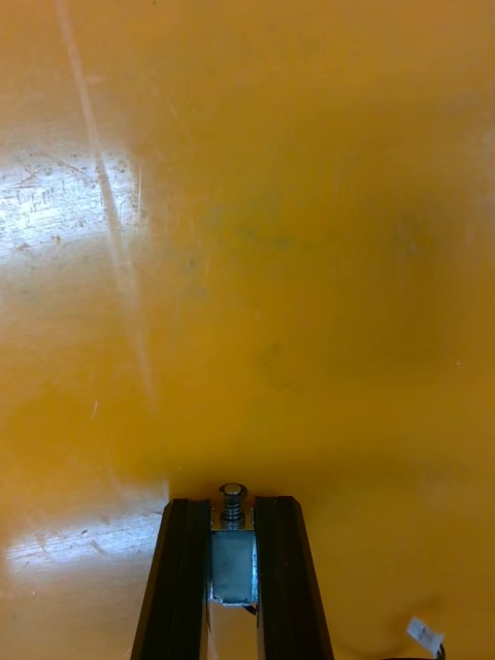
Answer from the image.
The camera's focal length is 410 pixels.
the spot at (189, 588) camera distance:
75 mm
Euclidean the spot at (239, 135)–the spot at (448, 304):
59 mm
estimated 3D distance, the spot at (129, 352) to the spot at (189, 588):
49 mm
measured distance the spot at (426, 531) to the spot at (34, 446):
101 mm
